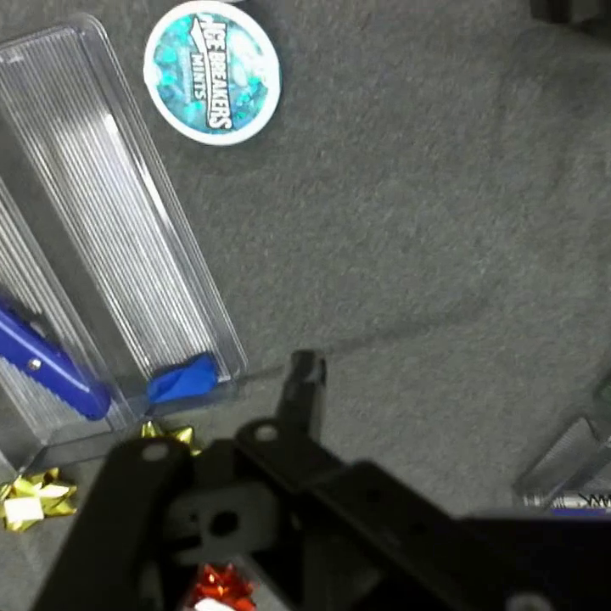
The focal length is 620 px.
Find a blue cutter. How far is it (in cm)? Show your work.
Position in the image: (19, 334)
Edges: (3, 357), (31, 326)
Size in pixels = √((31 - 3)² + (357 - 326)²) = 42 px
Actual size ≈ 2.8 cm
Depth = focal length · actual size / size in pixels = 620 · 2.8 / 42 = 41.3 cm
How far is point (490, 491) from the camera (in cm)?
53.9
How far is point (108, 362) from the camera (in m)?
0.470
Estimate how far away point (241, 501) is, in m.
0.111
